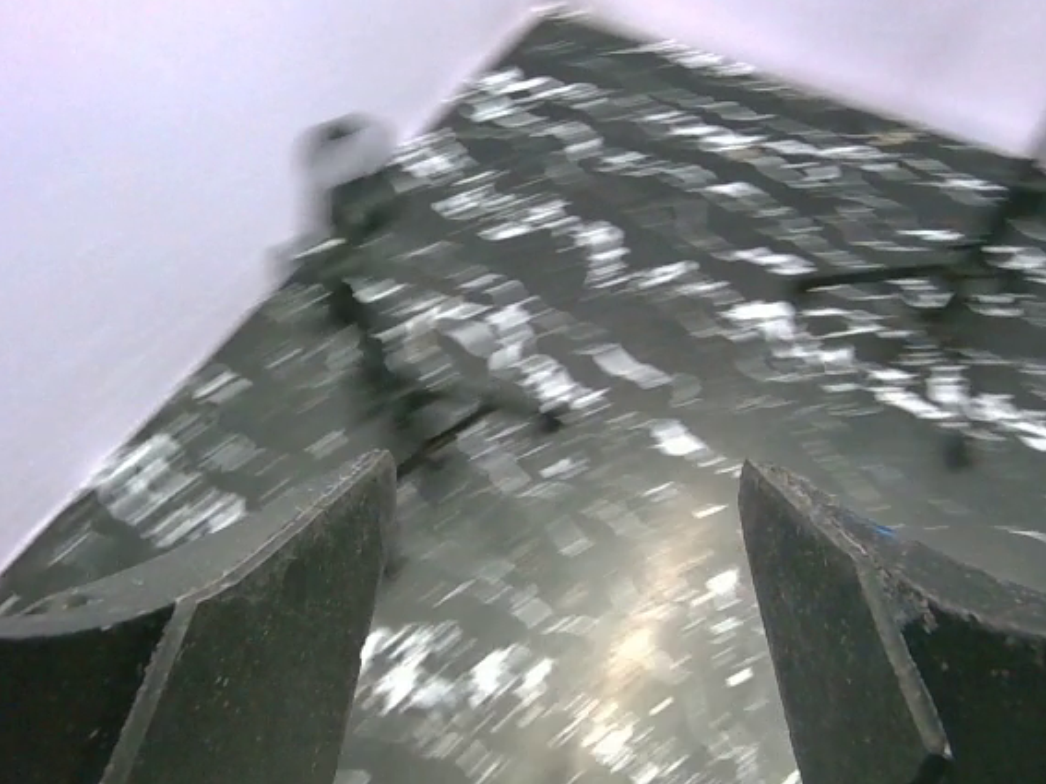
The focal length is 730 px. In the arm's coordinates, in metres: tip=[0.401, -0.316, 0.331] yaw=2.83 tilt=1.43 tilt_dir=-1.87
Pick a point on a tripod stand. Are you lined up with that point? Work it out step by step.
Tripod stand: at (349, 148)
Spot straight below the gripper: (592, 705)
Error right in the image ≈ -0.101 m
Error up in the image ≈ 0.188 m
Image right, in the arm's axes = (cos(yaw), sin(yaw)) = (cos(2.83), sin(2.83)) = (-0.952, 0.307)
Image up, in the arm's axes = (-sin(yaw), cos(yaw)) = (-0.307, -0.952)
Move = error right × image right + error up × image up = -0.101 × (-0.952, 0.307) + 0.188 × (-0.307, -0.952) = (0.038, -0.210) m
New position = tip + move = (0.401, -0.316) + (0.038, -0.210) = (0.439, -0.526) m
Distance to move = √(0.038² + (-0.210)²) = 0.213 m
Lined up (within 0.02 m)? 0.213 ≥ 0.02, so no
